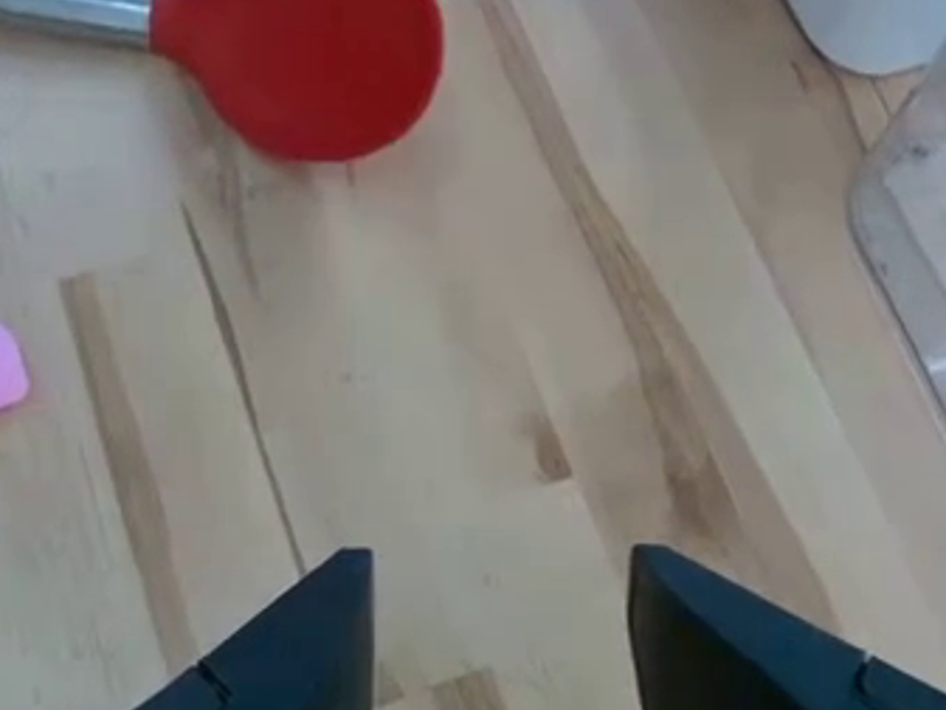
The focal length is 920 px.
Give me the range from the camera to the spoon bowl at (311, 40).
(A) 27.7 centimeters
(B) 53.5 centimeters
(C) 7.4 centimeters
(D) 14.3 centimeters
A
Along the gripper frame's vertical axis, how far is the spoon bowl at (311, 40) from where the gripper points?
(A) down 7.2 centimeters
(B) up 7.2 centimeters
B
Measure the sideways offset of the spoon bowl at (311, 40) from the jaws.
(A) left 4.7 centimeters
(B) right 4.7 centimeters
A
